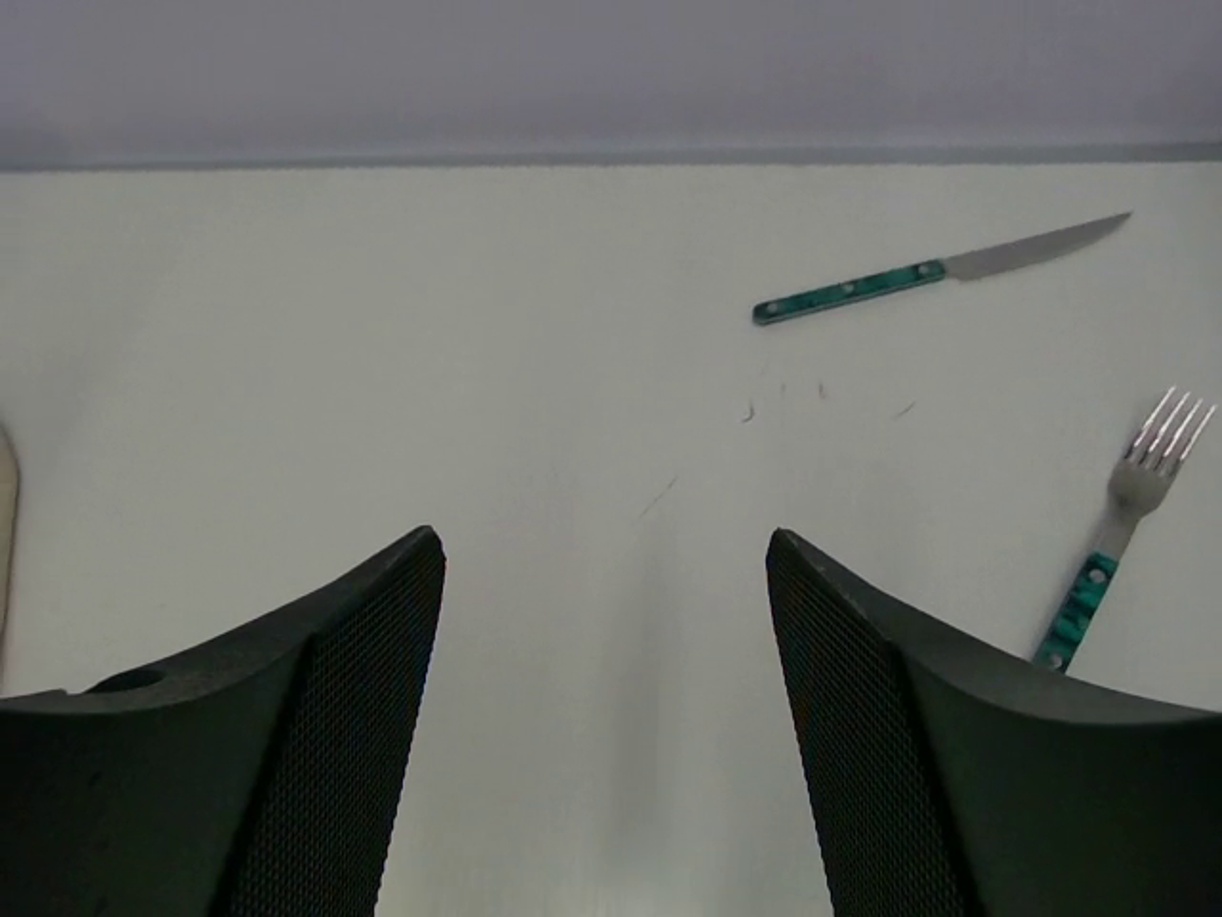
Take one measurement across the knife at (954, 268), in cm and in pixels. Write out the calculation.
Physical size ≈ 22.3 cm
Opposite edges: (752, 318), (1114, 230)
Size in pixels = √((1114 - 752)² + (318 - 230)²) = 373 px
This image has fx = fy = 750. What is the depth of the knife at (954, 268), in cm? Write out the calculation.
Depth = focal length × physical size / size in pixels = 750 × 22.3 / 373 = 44.8 cm
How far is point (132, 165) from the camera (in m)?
0.60
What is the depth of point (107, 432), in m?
0.46
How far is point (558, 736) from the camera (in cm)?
33.8
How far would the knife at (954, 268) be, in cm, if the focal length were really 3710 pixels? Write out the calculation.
Depth = focal length × physical size / size in pixels = 3710 × 22.3 / 373 = 221.8 cm
